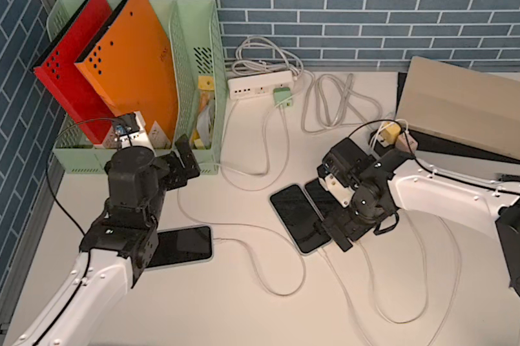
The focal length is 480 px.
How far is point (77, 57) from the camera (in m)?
0.822
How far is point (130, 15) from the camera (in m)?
0.925
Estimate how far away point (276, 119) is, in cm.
113.1
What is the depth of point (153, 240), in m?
0.642
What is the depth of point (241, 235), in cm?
94.9
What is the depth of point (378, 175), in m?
0.673
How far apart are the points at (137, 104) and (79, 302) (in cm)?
49.3
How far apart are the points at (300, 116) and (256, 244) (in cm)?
33.4
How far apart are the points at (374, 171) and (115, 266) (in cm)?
36.7
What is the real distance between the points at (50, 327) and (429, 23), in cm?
99.2
